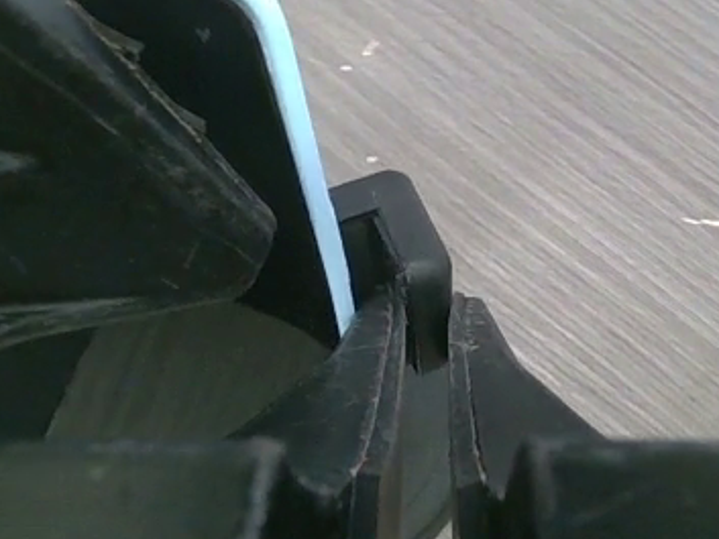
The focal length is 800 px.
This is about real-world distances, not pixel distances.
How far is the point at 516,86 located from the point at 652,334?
0.142 meters

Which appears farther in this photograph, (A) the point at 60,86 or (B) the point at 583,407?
(B) the point at 583,407

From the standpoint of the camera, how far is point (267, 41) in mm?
85

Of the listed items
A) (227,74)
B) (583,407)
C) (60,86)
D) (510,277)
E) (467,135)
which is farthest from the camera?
(467,135)

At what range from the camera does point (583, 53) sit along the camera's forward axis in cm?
40.0

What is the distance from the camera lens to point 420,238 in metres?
0.128

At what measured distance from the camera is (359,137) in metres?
0.379

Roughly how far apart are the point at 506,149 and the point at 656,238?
3.22 inches

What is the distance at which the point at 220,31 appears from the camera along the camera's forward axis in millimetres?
85

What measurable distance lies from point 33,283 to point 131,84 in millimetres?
26

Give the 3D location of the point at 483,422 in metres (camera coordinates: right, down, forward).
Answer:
(0.014, 0.016, 0.087)

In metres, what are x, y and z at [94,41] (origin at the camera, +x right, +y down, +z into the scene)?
(-0.024, -0.021, 0.075)

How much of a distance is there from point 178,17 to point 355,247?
0.057 metres

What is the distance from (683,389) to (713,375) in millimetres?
15

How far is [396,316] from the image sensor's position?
13.0 centimetres

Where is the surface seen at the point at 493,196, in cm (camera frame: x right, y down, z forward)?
(6.2, -3.4, 36.3)

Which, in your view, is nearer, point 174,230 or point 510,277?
point 174,230

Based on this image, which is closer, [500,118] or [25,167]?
[25,167]

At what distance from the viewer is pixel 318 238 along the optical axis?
114 millimetres

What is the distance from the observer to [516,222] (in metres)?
0.356

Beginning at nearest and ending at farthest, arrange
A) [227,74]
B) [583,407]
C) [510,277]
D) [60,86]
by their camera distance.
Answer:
[60,86]
[227,74]
[583,407]
[510,277]

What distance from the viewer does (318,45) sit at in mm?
405
